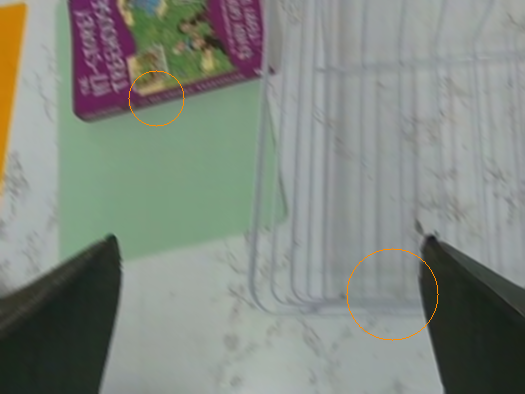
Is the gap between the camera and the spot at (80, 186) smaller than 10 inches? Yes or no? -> No
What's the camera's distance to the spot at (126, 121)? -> 22.0 inches
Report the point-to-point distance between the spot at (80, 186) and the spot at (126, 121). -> 3.0 inches
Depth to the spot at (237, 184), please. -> 19.9 inches
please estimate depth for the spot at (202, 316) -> 18.9 inches
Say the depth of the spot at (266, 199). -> 19.4 inches
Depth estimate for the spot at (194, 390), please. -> 18.4 inches
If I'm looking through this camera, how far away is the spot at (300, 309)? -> 18.1 inches
